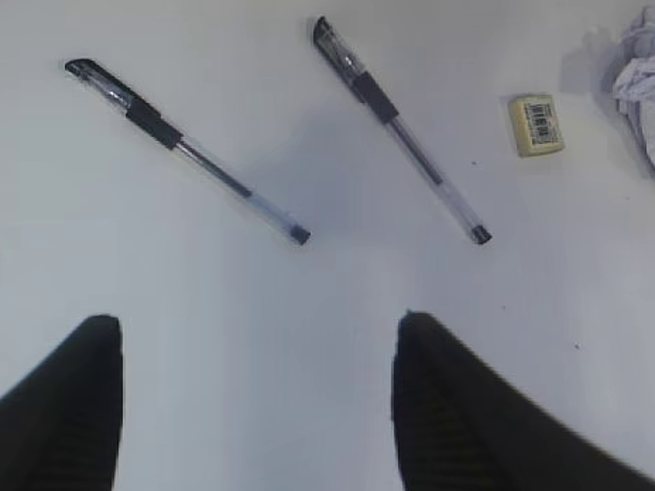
gap fingertips the pens at column 187, row 151: 24 centimetres
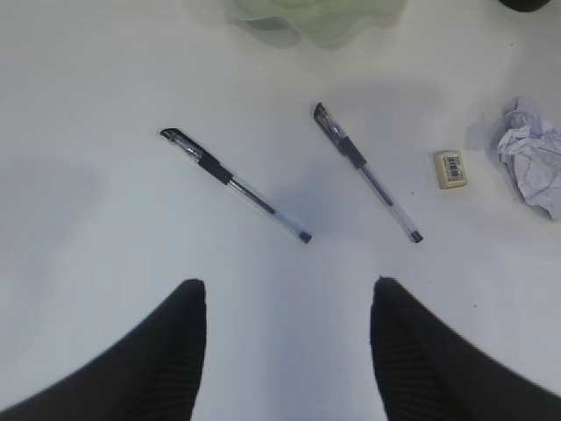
gap fingertips the pens at column 234, row 183: 24 centimetres
